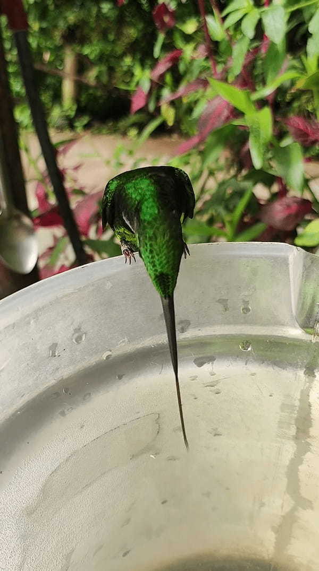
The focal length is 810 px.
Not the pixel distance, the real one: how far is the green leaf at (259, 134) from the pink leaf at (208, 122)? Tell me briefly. Roughly 12.2 centimetres.
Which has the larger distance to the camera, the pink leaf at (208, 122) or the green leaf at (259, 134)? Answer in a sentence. The pink leaf is deeper.
